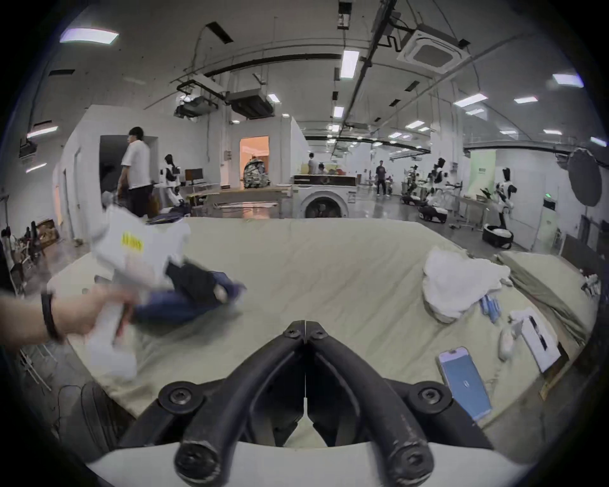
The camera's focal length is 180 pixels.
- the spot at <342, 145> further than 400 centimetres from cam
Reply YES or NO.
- YES
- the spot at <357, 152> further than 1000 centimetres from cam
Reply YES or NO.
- NO
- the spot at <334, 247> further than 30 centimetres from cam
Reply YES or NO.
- YES
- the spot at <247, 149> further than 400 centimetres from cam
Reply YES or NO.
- YES
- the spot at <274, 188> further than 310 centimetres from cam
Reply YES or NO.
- NO
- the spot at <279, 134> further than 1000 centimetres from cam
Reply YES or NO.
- NO
